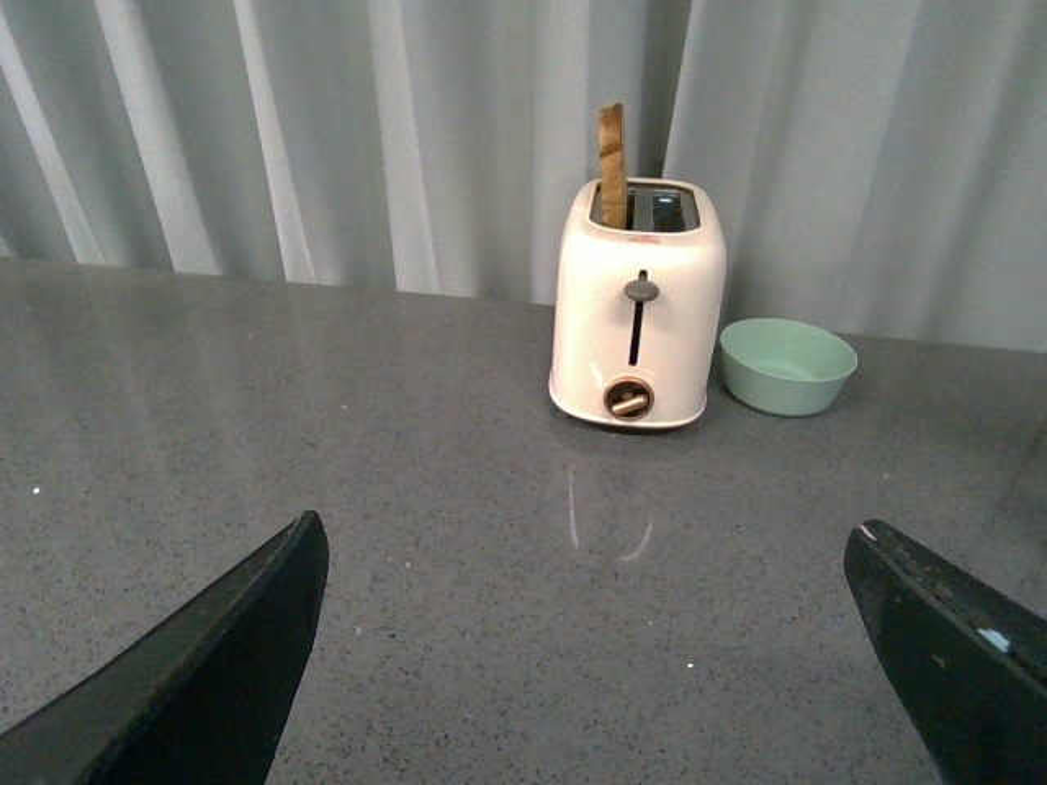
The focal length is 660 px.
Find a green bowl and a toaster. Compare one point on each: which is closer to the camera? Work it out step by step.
Green bowl: pixel (782, 358), depth: about 65.1 cm
Toaster: pixel (642, 285), depth: about 45.5 cm
Comparison: 45.5 < 65.1
Closer to the camera: toaster
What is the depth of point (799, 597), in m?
0.402
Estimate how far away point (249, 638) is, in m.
0.077
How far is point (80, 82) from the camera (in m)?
0.755
